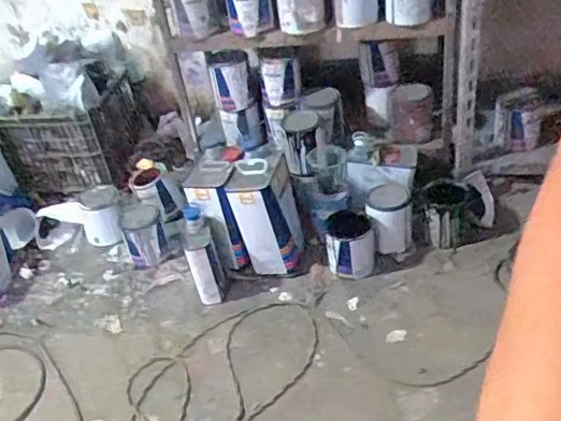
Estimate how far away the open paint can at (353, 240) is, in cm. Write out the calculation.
Edge pixels: (350, 210), (350, 279)
True span ≈ 15.9 cm
Span in pixels = 279 − 210 = 69 px
Focal length ≈ 600 px
Depth = focal length × true span ÷ span in pixels = 600 × 15.9 ÷ 69 = 138.3 cm
